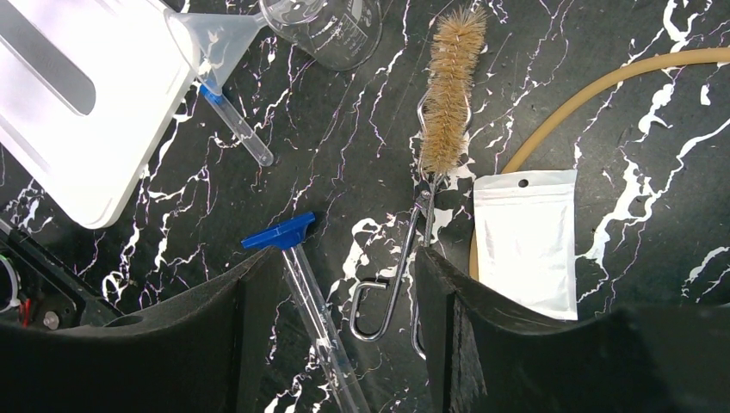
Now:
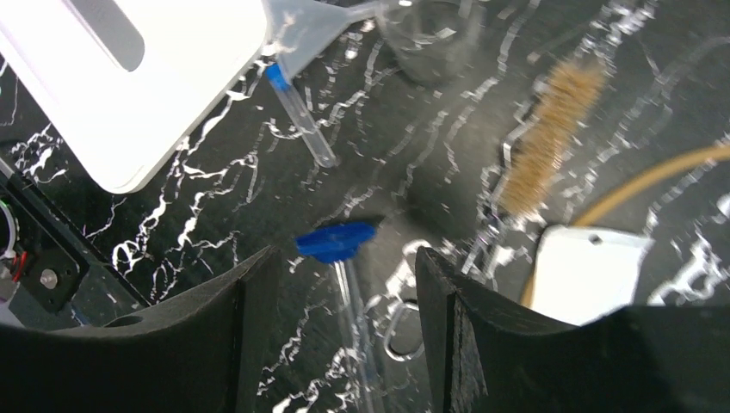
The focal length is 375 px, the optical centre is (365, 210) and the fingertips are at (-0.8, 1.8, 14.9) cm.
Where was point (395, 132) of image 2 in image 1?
[322, 120]
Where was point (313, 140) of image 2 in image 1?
[252, 144]
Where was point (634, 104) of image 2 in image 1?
[538, 45]
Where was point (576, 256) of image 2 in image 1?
[510, 203]
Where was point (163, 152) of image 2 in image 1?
[127, 183]
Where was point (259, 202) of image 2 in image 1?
[217, 212]
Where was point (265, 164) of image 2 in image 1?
[216, 175]
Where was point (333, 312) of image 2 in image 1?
[299, 305]
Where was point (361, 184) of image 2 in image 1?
[303, 176]
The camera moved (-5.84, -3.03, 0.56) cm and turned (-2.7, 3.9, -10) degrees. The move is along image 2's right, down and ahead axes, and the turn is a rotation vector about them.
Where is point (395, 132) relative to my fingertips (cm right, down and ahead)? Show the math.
Match in image 1: (322, 120)
Lens distortion: small
With the camera's turn undone = (322, 120) rotated by (2.7, -3.9, 10) degrees = (314, 92)
Disparity in x = 314 - 395 = -81 px
Pixels from centre = 314 - 365 = -51 px
Depth = (focal length * move right - pixels from centre * move ahead) / disparity = (375 * (-5.84) - (-51) * 0.56) / (-81) = (-2190 - (-28.56)) / (-81) = -2161.44 / (-81) = 26.7 cm
Right of the camera = (x - centre x) * depth / focal length = (395 - 365) * 26.7 / 375 = 2.1 cm
Down from the camera = (y - centre y) * depth / focal length = (132 - 210) * 26.7 / 375 = -5.6 cm
Offset = (right, down, depth) - fingertips = (2.1, -5.6, 26.7) - (-0.8, 1.8, 14.9) = (2.9, -7.4, 11.8) cm
Between the fingers? no
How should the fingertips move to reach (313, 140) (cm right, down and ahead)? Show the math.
Match in image 1: (252, 144)
Lens distortion: small
With the camera's turn undone = (252, 144) rotated by (2.7, -3.9, 10) degrees = (238, 102)
Disparity in x = 238 - 313 = -75 px
Pixels from centre = 238 - 365 = -127 px
Depth = (focal length * move right - pixels from centre * move ahead) / disparity = (375 * (-5.84) - (-127) * 0.56) / (-75) = (-2190 - (-71.12)) / (-75) = -2118.88 / (-75) = 28.3 cm
Right of the camera = (x - centre x) * depth / focal length = (313 - 365) * 28.3 / 375 = -3.9 cm
Down from the camera = (y - centre y) * depth / focal length = (140 - 210) * 28.3 / 375 = -5.3 cm
Offset = (right, down, depth) - fingertips = (-3.9, -5.3, 28.3) - (-0.8, 1.8, 14.9) = (-3.1, -7.1, 13.4) cm
Between the fingers? no
